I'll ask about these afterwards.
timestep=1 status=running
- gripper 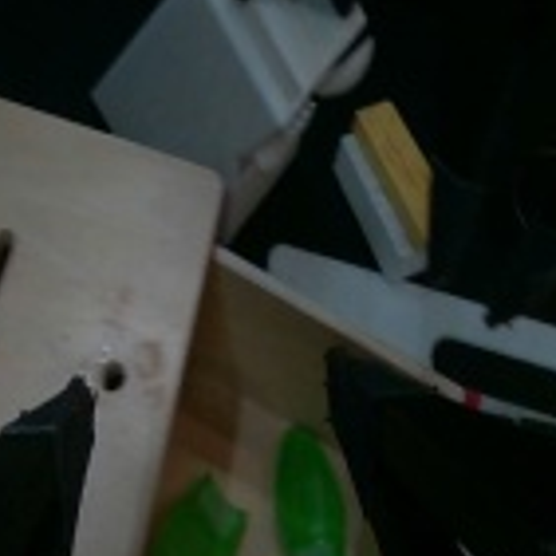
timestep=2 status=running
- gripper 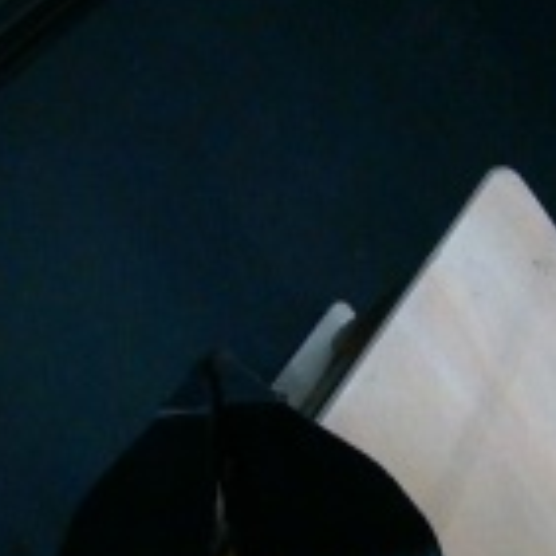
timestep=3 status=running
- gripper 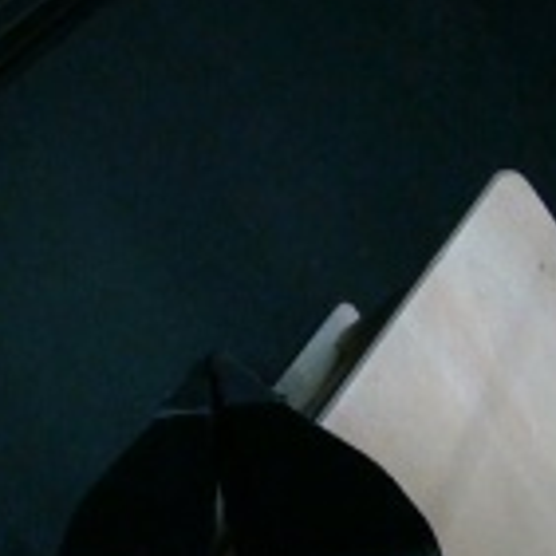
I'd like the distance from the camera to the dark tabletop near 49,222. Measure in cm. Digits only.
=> 24.0
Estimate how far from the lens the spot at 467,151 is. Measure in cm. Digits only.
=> 33.6
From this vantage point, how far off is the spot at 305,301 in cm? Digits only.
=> 27.7
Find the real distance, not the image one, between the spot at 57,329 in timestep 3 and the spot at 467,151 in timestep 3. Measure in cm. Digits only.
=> 22.0
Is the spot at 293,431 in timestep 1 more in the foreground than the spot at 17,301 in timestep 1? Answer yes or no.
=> no
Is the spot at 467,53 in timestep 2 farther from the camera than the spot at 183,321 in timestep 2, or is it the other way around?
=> spot at 467,53 in timestep 2
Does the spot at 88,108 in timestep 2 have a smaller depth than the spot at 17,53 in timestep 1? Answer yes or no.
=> yes
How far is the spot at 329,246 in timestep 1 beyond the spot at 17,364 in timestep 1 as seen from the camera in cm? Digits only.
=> 19.2
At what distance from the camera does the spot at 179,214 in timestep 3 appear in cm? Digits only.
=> 26.3
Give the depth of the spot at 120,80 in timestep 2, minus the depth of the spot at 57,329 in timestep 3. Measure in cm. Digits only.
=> 3.5
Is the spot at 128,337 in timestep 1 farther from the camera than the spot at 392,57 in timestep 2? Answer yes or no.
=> no
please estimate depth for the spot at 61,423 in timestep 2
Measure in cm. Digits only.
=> 22.4
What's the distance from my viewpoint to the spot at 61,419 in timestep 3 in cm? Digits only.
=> 22.5
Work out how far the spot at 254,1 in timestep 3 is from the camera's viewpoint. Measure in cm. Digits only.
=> 30.6
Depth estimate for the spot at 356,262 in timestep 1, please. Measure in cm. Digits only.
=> 38.1
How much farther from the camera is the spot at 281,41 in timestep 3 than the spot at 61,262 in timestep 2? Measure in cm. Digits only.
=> 6.9
